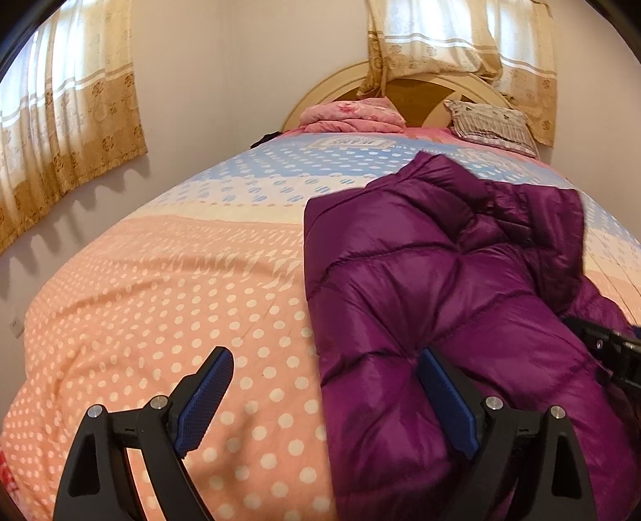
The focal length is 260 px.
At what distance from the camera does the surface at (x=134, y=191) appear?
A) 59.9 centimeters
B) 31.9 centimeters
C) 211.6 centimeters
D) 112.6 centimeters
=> D) 112.6 centimeters
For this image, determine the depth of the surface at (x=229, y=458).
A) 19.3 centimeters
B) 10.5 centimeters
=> B) 10.5 centimeters
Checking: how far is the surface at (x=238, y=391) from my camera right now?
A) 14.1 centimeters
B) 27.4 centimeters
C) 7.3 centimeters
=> A) 14.1 centimeters
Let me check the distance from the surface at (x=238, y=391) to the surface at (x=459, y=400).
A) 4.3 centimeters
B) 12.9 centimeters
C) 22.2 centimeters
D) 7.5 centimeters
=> B) 12.9 centimeters
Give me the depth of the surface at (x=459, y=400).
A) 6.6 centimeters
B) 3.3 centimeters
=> A) 6.6 centimeters
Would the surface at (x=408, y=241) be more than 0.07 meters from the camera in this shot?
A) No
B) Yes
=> B) Yes
